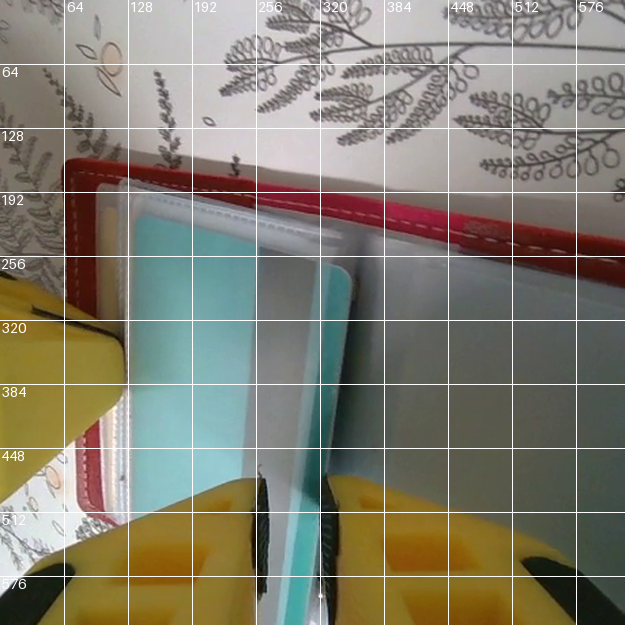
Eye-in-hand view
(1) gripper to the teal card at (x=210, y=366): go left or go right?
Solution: left
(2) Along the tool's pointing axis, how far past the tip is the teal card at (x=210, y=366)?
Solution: approximately 0.026 metres
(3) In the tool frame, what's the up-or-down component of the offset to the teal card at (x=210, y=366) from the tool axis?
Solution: up: 0.011 metres
